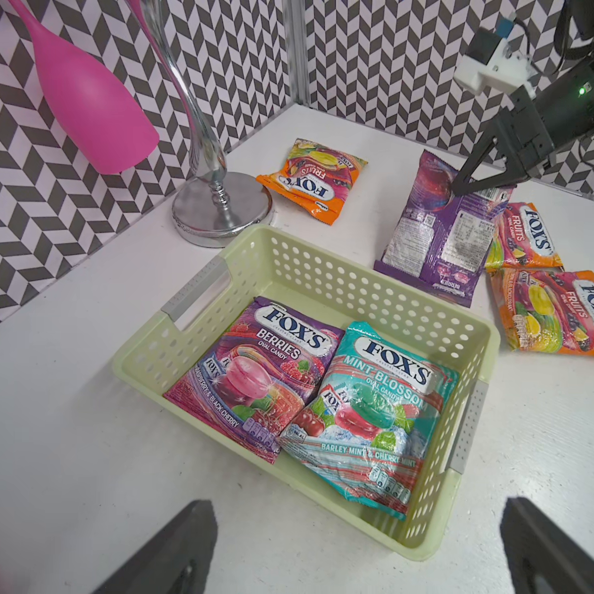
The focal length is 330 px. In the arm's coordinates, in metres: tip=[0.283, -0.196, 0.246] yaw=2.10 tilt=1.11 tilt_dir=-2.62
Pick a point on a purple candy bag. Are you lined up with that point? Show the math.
Purple candy bag: pixel (438, 248)
Where the gripper would land if lowered straight down: (336, 553)
Offset right in the picture ≈ 0.131 m
Offset up in the picture ≈ 0.302 m
Picture right, in the arm's axes = (cos(yaw), sin(yaw)) = (cos(2.10), sin(2.10)) = (-0.505, 0.863)
Picture up, in the arm's axes = (-sin(yaw), cos(yaw)) = (-0.863, -0.505)
Move = offset right · picture right + offset up · picture up = 0.131 · (-0.505, 0.863) + 0.302 · (-0.863, -0.505) = (-0.327, -0.039) m
Target = tip + move = (0.283, -0.196) + (-0.327, -0.039) = (-0.044, -0.235) m
Length of the move = √((-0.327)² + (-0.039)²) = 0.329 m
Lined up (within 0.02 m)? 0.329 ≥ 0.02, so no
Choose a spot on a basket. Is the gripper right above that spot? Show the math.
Basket: pixel (270, 265)
Where the gripper would land if lowered straight down: (336, 553)
Offset right in the picture ≈ -0.086 m
Offset up in the picture ≈ 0.290 m
Picture right, in the arm's axes = (cos(yaw), sin(yaw)) = (cos(2.10), sin(2.10)) = (-0.505, 0.863)
Picture up, in the arm's axes = (-sin(yaw), cos(yaw)) = (-0.863, -0.505)
Move = offset right · picture right + offset up · picture up = -0.086 · (-0.505, 0.863) + 0.290 · (-0.863, -0.505) = (-0.207, -0.221) m
Target = tip + move = (0.283, -0.196) + (-0.207, -0.221) = (0.076, -0.417) m
Length of the move = √((-0.207)² + (-0.221)²) = 0.303 m
Lined up (within 0.02 m)? 0.303 ≥ 0.02, so no
